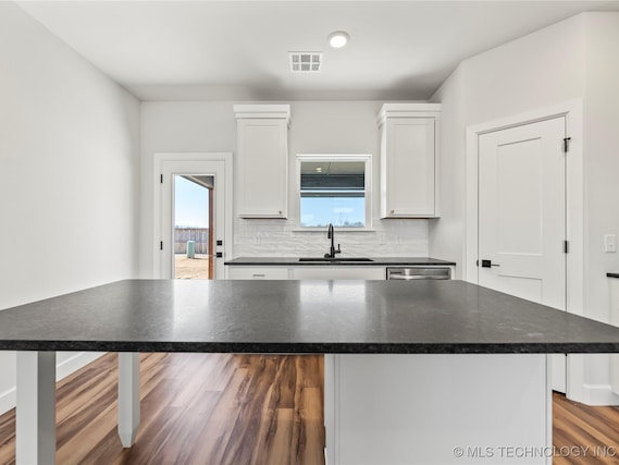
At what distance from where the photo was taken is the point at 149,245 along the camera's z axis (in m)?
3.79

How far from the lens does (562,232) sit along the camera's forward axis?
240 cm

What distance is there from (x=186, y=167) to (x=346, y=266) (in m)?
2.24

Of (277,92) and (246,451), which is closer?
(246,451)

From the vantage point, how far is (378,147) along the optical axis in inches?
148

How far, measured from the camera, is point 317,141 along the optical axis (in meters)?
3.77

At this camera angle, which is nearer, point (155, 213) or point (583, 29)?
point (583, 29)

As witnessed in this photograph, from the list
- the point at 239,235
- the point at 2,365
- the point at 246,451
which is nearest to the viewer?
the point at 246,451

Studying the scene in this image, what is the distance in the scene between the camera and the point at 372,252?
12.4 feet

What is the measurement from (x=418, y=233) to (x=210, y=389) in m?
2.68

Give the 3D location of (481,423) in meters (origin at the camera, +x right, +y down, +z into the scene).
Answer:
(0.49, 0.55, 0.94)

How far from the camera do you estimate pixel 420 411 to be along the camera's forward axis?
0.94 meters

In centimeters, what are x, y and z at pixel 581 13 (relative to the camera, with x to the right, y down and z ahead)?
(191, -154, 232)

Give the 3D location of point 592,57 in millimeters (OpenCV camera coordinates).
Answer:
(1977, -1226, 2301)

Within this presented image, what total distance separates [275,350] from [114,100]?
11.9ft

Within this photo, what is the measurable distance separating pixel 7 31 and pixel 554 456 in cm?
412

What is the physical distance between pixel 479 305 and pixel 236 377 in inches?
81.0

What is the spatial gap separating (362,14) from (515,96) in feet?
4.55

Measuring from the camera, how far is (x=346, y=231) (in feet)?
12.4

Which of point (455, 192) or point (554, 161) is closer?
point (554, 161)

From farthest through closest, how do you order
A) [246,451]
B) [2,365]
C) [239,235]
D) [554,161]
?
[239,235], [554,161], [2,365], [246,451]

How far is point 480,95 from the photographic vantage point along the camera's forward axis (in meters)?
2.84

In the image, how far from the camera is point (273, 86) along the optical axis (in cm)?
338
